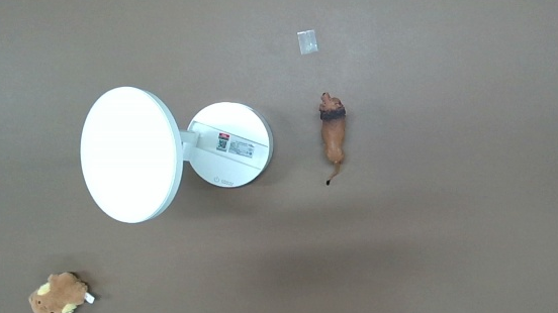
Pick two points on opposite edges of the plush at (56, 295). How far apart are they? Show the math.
Real span ≈ 5.7 cm
Endpoints: (45, 283), (72, 311)
Span in the image = √((72 − 45)² + (311 − 283)²) = 39 px
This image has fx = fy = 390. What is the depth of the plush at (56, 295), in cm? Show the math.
Depth = focal length × real span ÷ span in the image = 390 × 5.7 ÷ 39 = 57.0 cm
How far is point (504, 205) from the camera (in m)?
0.576
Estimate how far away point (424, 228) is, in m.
0.585
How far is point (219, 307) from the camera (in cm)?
61.6
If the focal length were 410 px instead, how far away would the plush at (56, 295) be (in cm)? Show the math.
Depth = focal length × real span ÷ span in the image = 410 × 5.7 ÷ 39 = 59.9 cm
